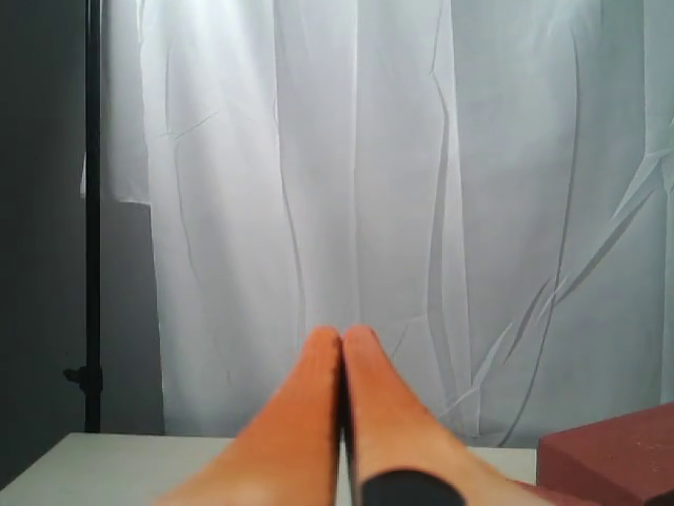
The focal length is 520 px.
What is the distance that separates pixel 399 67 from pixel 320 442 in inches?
25.33

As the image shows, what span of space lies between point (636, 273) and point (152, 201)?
2.124 ft

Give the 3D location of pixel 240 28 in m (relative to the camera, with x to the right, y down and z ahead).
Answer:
(-0.123, -0.260, 0.678)

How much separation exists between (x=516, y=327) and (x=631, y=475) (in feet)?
0.854

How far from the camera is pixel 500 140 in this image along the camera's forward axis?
2.177 ft

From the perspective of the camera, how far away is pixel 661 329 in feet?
2.216

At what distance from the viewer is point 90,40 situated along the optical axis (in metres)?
0.699

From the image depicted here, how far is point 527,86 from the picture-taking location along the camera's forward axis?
0.656 m

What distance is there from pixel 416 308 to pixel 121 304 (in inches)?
16.68

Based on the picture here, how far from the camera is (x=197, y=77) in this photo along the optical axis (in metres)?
0.695

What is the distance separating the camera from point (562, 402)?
2.293 feet

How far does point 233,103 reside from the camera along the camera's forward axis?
27.24 inches

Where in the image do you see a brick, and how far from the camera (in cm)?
(615, 458), 46.9 cm

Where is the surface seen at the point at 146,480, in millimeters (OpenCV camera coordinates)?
(-220, 293, 612)

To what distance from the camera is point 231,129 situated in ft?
2.282
